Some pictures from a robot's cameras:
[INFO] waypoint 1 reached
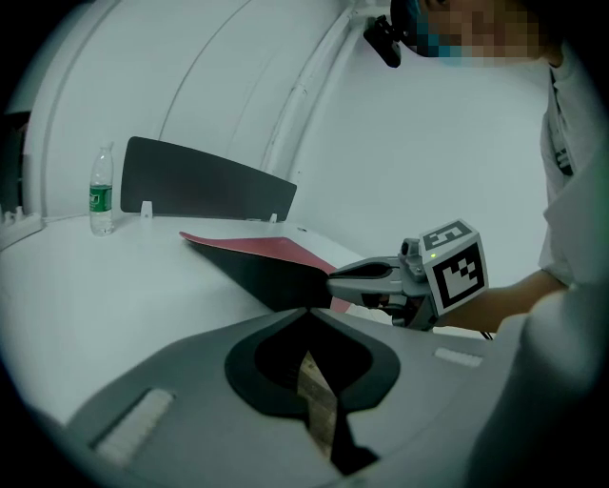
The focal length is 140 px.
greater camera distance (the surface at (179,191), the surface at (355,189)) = surface at (355,189)
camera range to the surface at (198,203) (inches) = 18.2
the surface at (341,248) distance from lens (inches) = 32.6
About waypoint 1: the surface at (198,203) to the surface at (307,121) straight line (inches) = 31.6
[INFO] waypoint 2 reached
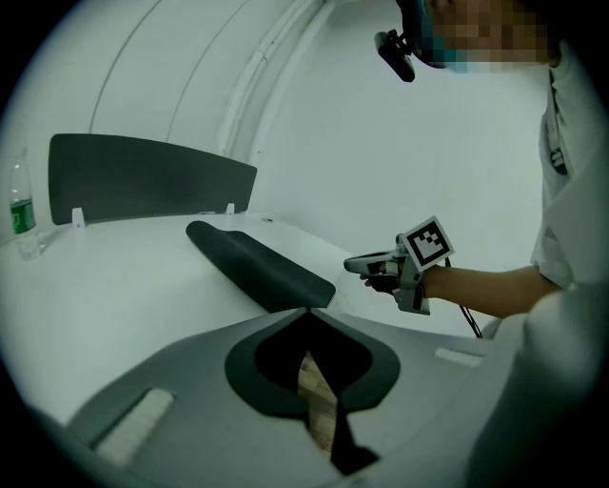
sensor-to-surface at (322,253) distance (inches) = 22.9
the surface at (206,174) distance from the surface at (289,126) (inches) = 23.1
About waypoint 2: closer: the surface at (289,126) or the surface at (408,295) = surface at (408,295)
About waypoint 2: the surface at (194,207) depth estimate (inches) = 18.7
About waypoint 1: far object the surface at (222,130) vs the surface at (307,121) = surface at (307,121)
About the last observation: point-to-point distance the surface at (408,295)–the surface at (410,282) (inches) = 1.2
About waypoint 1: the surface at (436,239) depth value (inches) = 5.1
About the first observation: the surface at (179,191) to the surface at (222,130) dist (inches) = 13.1
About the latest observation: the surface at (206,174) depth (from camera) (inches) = 17.9
